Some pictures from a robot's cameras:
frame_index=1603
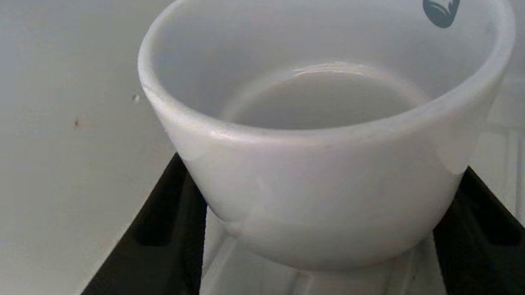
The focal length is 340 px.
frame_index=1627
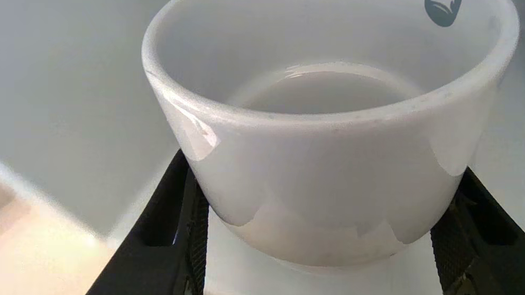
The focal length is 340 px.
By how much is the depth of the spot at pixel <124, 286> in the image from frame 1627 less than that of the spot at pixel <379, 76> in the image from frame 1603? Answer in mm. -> 51
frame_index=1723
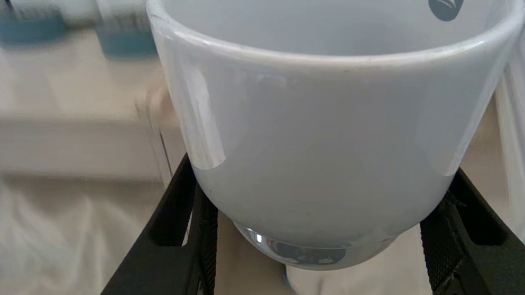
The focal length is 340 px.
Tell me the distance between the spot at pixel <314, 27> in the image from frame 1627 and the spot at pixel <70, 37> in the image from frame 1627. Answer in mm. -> 109
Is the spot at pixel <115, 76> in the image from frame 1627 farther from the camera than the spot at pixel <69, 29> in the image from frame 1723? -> no
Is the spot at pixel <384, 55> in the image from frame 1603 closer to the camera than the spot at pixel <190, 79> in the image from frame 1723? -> no
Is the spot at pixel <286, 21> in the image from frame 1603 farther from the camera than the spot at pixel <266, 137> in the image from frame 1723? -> yes
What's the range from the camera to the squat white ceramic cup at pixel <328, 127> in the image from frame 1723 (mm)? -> 57
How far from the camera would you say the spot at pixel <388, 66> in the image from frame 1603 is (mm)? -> 118
